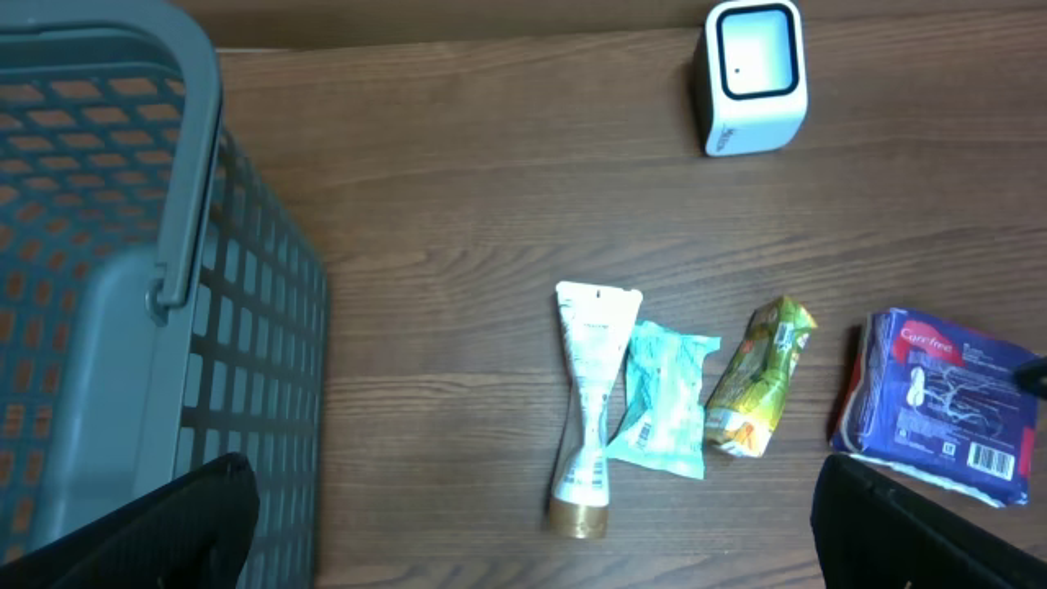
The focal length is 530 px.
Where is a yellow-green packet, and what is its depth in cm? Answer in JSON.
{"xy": [746, 401], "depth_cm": 42.2}
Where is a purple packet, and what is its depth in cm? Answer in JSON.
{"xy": [939, 414], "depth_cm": 41.1}
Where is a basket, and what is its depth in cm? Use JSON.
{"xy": [166, 278], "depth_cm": 23.0}
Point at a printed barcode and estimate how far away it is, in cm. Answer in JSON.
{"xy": [990, 460], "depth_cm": 40.3}
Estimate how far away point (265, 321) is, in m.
0.35
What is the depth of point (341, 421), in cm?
48.7
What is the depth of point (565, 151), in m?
0.56
